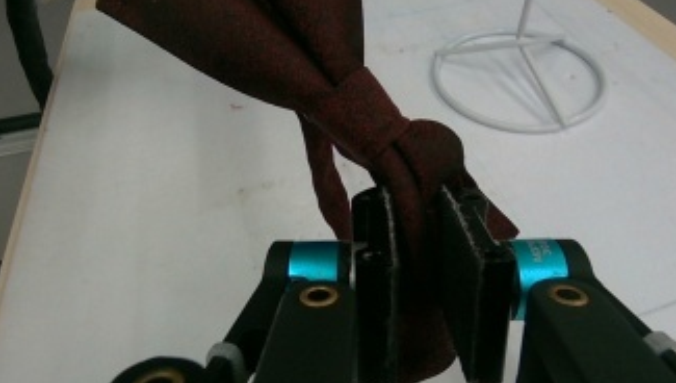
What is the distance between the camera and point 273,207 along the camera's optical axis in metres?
0.291

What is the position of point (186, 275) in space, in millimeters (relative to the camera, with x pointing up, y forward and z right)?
(-48, 262, -86)

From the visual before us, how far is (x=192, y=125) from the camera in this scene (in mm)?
353

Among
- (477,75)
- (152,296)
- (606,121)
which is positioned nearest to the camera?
(152,296)

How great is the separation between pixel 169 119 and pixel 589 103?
32.3cm

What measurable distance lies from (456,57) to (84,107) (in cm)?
31.0

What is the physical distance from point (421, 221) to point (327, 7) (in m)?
0.047

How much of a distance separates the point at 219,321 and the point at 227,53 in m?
0.189

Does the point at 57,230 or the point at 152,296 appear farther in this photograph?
the point at 57,230

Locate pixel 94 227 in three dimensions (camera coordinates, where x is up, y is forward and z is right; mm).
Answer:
(-23, 292, -152)

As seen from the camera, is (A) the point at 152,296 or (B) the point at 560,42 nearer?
(A) the point at 152,296

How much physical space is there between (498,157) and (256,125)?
0.581ft

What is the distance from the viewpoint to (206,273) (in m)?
0.262

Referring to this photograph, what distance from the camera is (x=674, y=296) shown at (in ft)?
0.738

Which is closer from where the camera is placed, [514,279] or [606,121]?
[514,279]

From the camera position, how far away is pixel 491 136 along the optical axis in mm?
318

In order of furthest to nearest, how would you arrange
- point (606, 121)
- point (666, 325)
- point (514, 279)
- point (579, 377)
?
point (606, 121)
point (666, 325)
point (514, 279)
point (579, 377)

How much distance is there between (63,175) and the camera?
32.9 centimetres

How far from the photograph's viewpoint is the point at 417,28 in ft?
1.391

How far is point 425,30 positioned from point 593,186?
220 mm

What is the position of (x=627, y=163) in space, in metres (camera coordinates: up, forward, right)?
(0.019, 0.290, 0.193)

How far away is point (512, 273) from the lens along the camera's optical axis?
2.83 inches

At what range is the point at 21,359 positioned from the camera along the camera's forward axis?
238 mm
